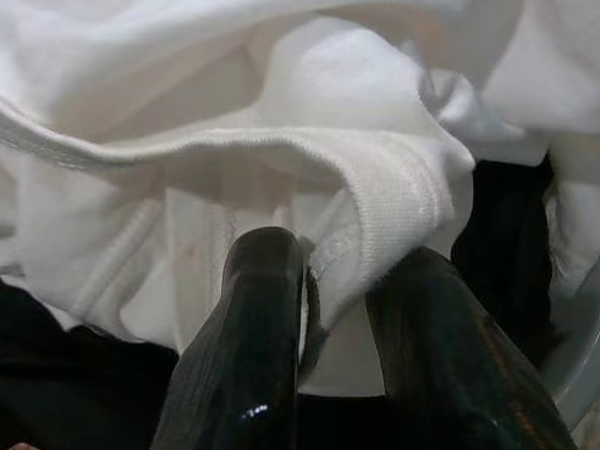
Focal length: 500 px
Q1. How far away does the crumpled white cloth at pixel 276,92 sit from the point where this was shot, in centimetres? Number only.
A1. 11.4

Q2. For this image, determine the depth of pixel 367,40. Give it in centimetres. Number only.
A2. 10.3

Q3. At what distance from the camera does pixel 148,279 appear, in centimetres? Number only.
A3. 14.2

Q4. Which is further off, pixel 126,292 or pixel 347,286?
A4. pixel 126,292

Q5. Work out how far pixel 407,109 is from the camera's viewpoint. Give it in centimetres. Number only.
A5. 9.6

Q6. Okay, pixel 302,49 versus pixel 552,329: which one's closer to the camera?
A6. pixel 302,49

Q7. Measure the crumpled white cloth at pixel 276,92 to pixel 552,329, straight line. Give it in centimetres. Number only.
A7. 19.8

Q8. How much distance lies between pixel 302,49 and pixel 407,109, point to point, in centimetres? Number only.
A8. 2.8

